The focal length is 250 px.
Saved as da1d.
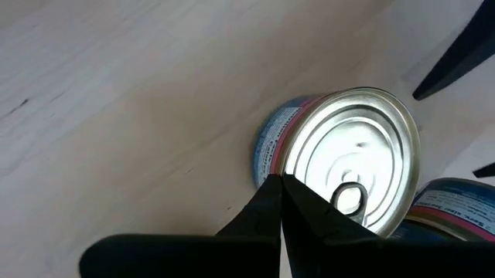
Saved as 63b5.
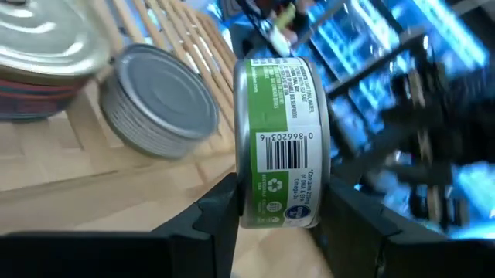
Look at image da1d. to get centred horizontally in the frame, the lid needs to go left.
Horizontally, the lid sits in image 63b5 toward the left.
